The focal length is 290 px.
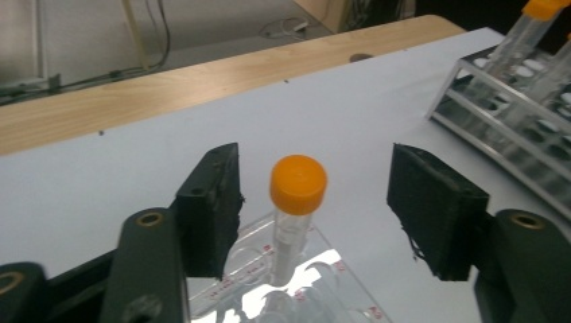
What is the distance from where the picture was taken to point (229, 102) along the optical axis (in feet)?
1.025

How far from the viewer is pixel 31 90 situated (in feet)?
4.293

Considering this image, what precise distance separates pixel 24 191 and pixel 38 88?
1485 millimetres

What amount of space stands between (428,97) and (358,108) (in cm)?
9.6

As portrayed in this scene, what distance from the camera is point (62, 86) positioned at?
4.411ft

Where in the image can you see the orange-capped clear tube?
(294, 207)

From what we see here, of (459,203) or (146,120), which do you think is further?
(146,120)

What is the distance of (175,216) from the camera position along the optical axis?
0.073m

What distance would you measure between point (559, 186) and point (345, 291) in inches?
9.29

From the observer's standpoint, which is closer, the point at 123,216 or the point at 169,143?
the point at 123,216

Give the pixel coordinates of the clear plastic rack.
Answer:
(317, 288)

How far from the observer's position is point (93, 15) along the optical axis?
1812 mm

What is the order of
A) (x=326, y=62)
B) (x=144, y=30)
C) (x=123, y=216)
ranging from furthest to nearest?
(x=144, y=30) > (x=326, y=62) > (x=123, y=216)

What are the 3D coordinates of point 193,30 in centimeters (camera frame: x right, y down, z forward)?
(-56.7, -81.0, 179.3)

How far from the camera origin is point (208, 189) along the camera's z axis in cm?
7.5

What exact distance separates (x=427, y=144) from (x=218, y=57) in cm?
153.4

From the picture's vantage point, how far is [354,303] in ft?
0.426

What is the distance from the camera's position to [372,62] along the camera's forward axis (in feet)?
1.285

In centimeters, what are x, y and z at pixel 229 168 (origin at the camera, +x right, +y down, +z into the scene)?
(-1.7, 0.2, 9.0)
